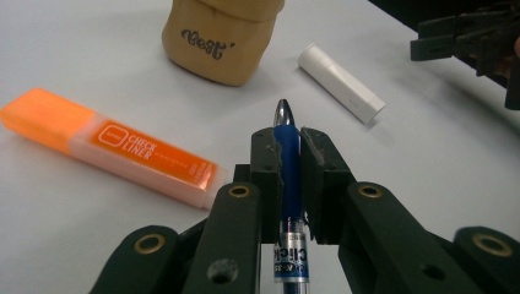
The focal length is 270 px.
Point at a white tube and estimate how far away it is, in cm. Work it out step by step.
Position in the image: (342, 82)
Opposite edges: (302, 51), (375, 114)
Size in pixels = √((375 - 302)² + (114 - 51)²) = 96 px
Real size ≈ 8.9 cm
Depth = focal length · real size / size in pixels = 270 · 8.9 / 96 = 25.0 cm
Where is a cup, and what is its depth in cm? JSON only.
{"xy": [222, 37], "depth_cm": 18.1}
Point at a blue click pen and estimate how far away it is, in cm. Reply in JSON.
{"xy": [288, 178], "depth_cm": 9.5}
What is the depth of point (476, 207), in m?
0.212
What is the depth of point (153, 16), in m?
0.252
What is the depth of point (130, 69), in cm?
19.9
